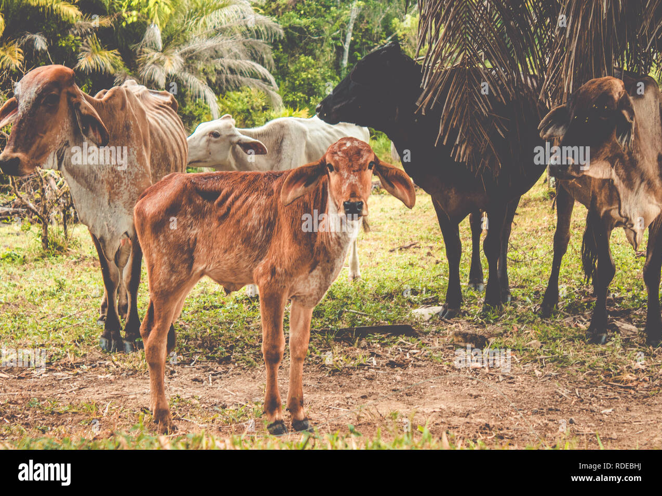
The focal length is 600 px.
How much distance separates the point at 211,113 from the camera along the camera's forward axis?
2079 centimetres

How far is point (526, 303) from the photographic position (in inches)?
265

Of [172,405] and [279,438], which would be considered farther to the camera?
[172,405]

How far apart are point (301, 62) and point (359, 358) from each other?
20517 millimetres

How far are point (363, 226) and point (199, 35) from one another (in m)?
16.4

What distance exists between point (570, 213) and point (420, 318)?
79.7 inches

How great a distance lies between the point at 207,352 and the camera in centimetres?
542

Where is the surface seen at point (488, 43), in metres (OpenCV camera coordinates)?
(1.31, -1.70, 5.02)

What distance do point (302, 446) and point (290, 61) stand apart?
24604mm

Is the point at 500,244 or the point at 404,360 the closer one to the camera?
the point at 404,360

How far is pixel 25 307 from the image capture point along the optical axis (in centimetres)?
697

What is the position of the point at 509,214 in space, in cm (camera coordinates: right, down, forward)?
(208, -39, 704)

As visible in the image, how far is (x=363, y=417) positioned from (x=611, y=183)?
9.82 ft

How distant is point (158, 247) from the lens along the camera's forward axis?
3832 mm

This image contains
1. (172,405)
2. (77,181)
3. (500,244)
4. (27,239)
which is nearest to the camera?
(172,405)

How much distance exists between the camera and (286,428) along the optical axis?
3.69 meters

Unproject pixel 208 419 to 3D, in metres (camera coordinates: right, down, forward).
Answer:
(-0.81, 1.14, 3.99)

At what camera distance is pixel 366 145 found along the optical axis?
350cm

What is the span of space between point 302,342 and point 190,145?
367 cm

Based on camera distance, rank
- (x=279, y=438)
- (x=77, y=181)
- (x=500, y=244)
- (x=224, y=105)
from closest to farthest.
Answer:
(x=279, y=438)
(x=77, y=181)
(x=500, y=244)
(x=224, y=105)

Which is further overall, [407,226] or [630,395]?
[407,226]

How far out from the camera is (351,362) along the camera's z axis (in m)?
5.18

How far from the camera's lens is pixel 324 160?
3582 millimetres
